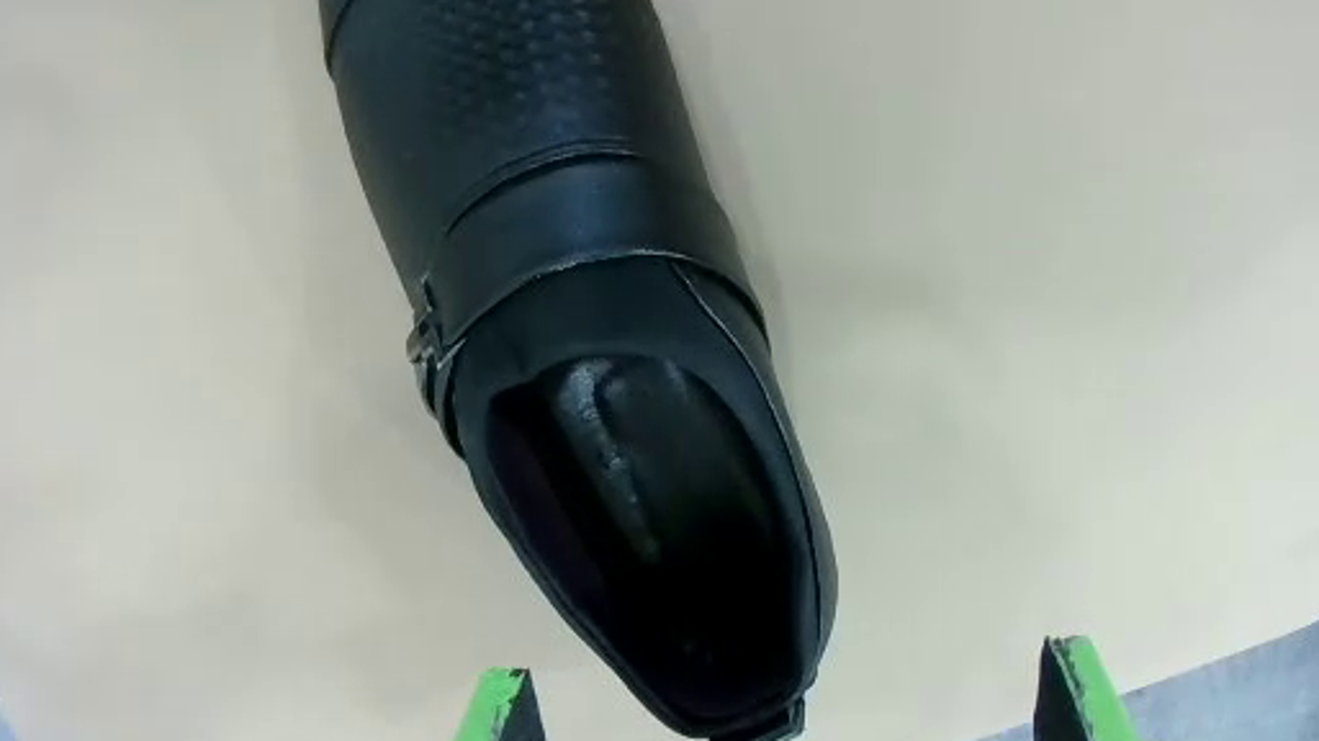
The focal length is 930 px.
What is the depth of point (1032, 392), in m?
0.286
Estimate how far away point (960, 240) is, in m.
0.270
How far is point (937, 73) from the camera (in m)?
0.254
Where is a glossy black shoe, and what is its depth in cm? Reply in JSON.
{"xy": [569, 256], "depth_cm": 17.1}
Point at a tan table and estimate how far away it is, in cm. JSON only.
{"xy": [1052, 204], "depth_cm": 26.8}
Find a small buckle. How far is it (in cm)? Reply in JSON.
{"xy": [422, 358], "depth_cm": 19.2}
